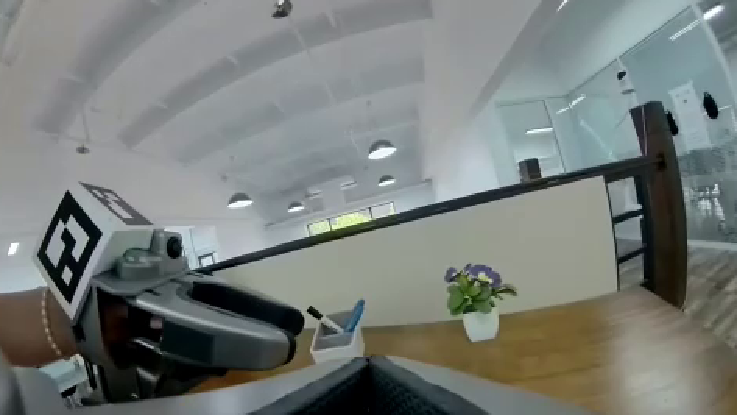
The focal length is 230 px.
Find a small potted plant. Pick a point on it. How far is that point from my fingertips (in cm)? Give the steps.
Where the fingertips would meet: pixel (359, 348), depth ≈ 10.7 cm
Small potted plant: pixel (474, 286), depth ≈ 38.5 cm
Ahead = object depth - fingertip depth = 38.5 - 10.7 = 27.8 cm
Right of the fingertips ≈ 18.2 cm
Down from the fingertips ≈ 3.1 cm
Straight-line distance = √(ahead² + right² + down²) = √(27.8² + 18.2² + 3.1²) = 33.4 cm
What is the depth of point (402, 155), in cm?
554.7
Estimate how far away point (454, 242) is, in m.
0.699
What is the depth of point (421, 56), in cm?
323.7
